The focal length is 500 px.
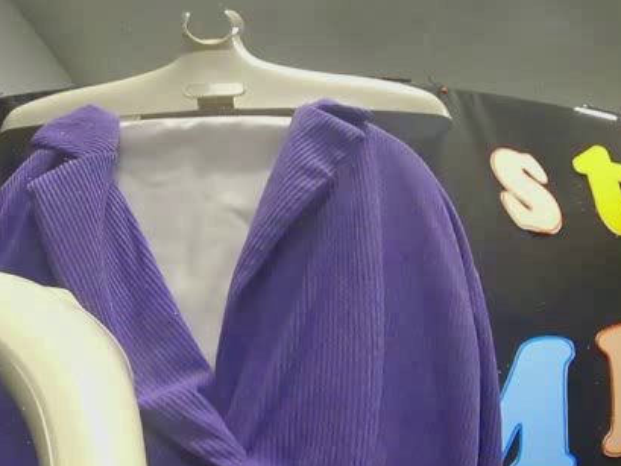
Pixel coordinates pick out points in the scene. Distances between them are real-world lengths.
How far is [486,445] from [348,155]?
221 mm

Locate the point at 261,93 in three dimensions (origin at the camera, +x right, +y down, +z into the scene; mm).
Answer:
(-30, -127, 386)

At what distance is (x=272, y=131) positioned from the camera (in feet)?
1.132

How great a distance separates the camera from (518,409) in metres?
0.807

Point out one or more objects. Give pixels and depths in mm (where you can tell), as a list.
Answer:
- pale hanger [230, 81]
- purple ribbed jacket [327, 390]: 253 mm

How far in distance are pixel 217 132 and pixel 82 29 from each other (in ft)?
8.717

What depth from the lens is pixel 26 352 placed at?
118 millimetres

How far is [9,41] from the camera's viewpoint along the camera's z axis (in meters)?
1.958

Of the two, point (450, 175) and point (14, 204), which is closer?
point (14, 204)

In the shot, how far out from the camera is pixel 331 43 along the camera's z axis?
8.885ft

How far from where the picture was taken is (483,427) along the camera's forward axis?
27.6 centimetres

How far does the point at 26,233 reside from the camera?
0.265m

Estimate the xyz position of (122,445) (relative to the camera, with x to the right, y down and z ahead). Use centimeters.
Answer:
(-4.5, 6.2, 10.9)

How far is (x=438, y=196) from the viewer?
1.113ft

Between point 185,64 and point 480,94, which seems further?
point 480,94

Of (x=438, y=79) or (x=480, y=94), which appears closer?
(x=480, y=94)

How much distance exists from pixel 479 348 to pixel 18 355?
0.866 ft

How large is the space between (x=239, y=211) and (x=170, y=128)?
3.73 inches
